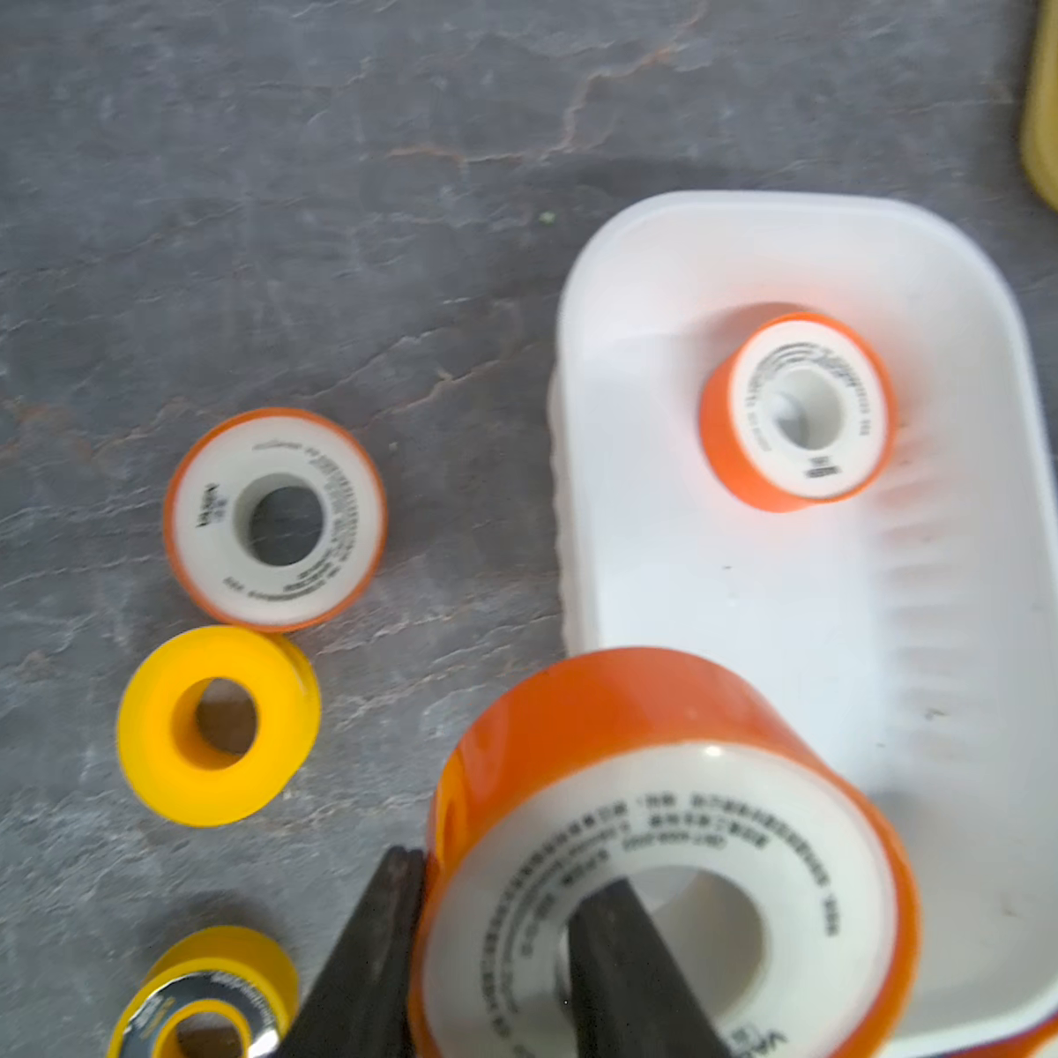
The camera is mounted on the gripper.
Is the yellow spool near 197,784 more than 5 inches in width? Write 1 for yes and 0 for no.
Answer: 0
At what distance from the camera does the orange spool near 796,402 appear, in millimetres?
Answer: 233 millimetres
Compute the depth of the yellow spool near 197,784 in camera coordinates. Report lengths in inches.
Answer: 7.3 inches
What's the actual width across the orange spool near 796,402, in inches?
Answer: 3.0 inches
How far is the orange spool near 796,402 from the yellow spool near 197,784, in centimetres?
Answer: 24.9 centimetres
